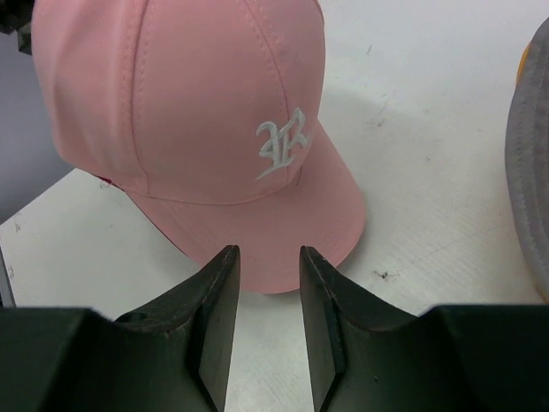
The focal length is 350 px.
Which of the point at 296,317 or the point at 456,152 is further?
the point at 456,152

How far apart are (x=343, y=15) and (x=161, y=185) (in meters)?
0.430

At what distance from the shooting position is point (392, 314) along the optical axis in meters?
0.075

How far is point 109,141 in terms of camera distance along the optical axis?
0.572 feet

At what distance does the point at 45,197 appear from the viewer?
0.462 meters

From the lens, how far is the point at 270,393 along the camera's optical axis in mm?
255

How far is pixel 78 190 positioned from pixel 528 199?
0.473 m

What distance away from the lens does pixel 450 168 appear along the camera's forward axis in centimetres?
31.6

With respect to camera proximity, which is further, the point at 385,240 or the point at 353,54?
the point at 353,54

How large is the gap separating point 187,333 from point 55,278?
0.388m

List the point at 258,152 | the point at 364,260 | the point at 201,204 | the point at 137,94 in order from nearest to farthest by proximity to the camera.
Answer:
the point at 137,94 → the point at 258,152 → the point at 201,204 → the point at 364,260

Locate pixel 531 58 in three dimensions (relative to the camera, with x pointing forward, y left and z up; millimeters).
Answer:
(205, -152, 87)

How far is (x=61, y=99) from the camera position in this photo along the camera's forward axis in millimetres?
171

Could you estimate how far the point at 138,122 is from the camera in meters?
0.167

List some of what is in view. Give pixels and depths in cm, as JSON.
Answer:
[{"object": "mustard yellow hat", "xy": [522, 65], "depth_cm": 21.0}]

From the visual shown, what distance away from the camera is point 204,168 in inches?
7.54

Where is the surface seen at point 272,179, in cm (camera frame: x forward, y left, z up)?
(21.2, 0.1, 1.6)

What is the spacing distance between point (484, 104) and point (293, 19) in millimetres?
260
